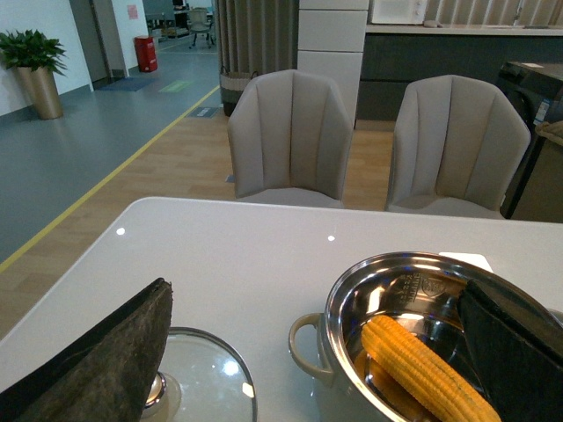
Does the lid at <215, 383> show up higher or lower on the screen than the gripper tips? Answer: lower
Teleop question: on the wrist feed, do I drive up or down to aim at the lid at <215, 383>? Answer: down
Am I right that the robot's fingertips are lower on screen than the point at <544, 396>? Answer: no
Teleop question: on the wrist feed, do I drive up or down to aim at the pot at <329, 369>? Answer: down
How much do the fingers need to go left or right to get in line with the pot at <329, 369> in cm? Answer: right: 4
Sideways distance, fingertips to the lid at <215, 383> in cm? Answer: left: 9
